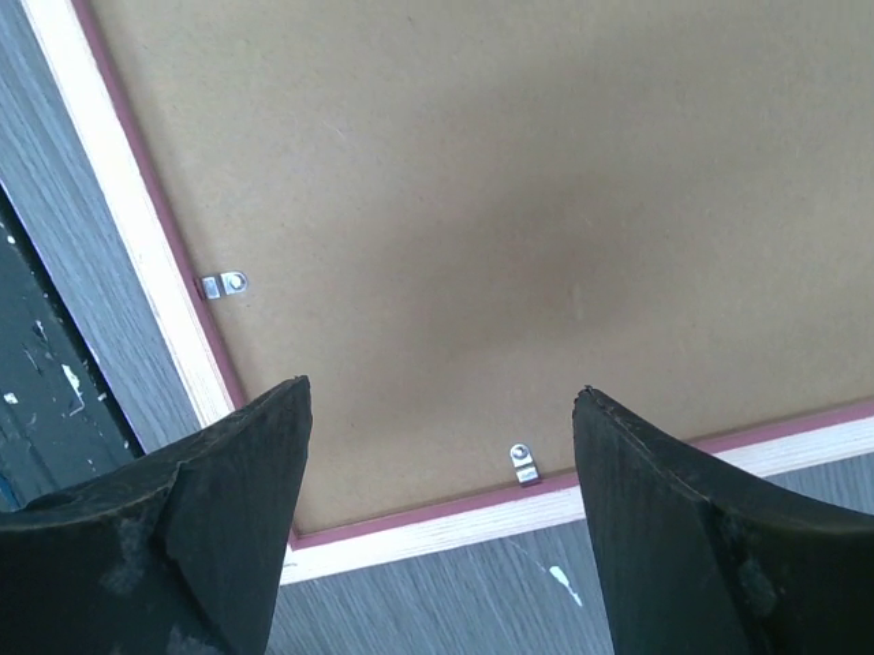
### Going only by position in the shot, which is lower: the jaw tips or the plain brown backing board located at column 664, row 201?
the jaw tips

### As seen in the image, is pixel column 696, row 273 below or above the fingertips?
above

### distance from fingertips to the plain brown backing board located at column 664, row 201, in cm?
~12.5cm

